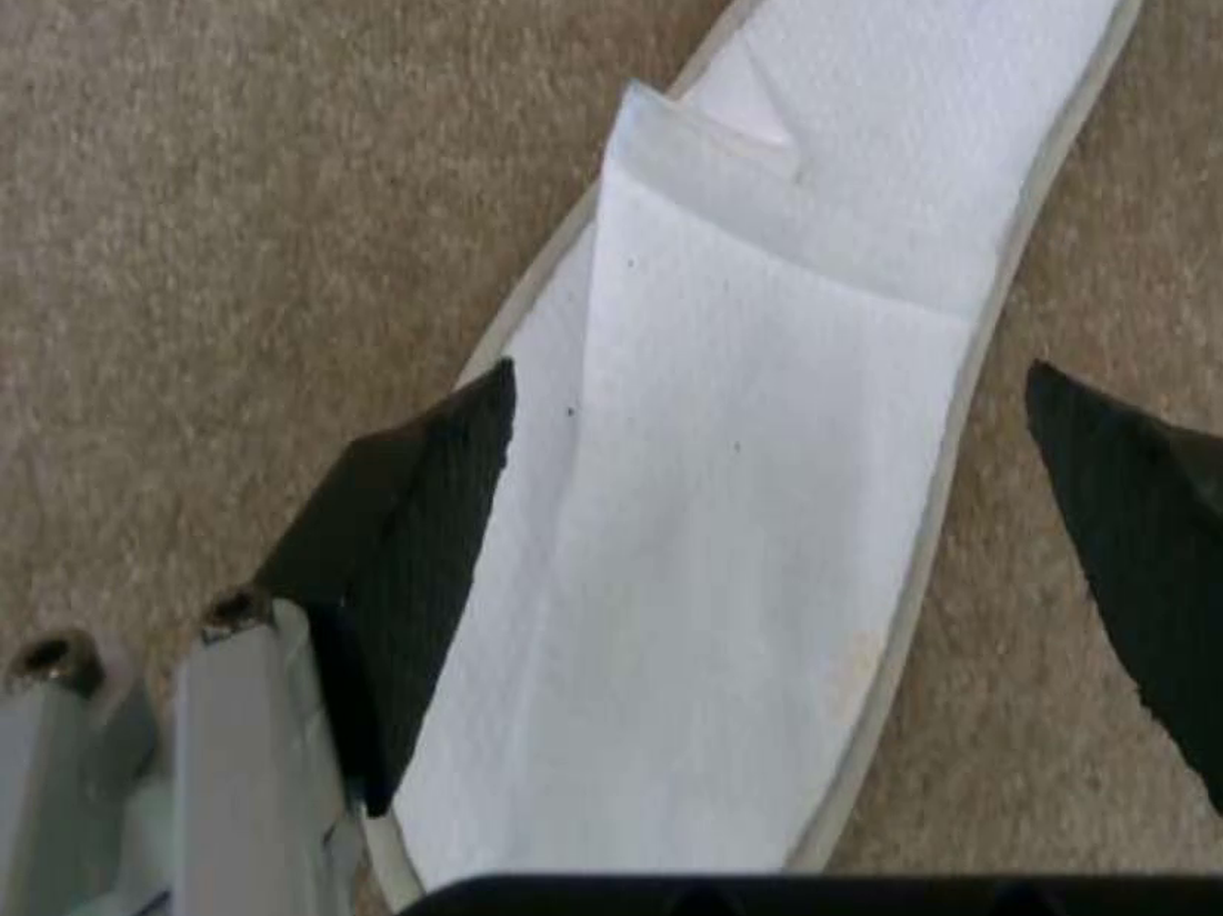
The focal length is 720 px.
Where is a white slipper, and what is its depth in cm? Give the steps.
Position in the image: (746, 351)
Edge pixels: (511, 297), (953, 455)
Span in the image = sqrt((953 - 511)**2 + (455 - 297)**2) = 469 px
Real span ~ 11.0 cm
Distance from the camera = focal length * real span / span in the image = 720 * 11.0 / 469 = 16.9 cm
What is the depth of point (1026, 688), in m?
0.161
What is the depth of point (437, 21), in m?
0.189
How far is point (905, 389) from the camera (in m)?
0.170
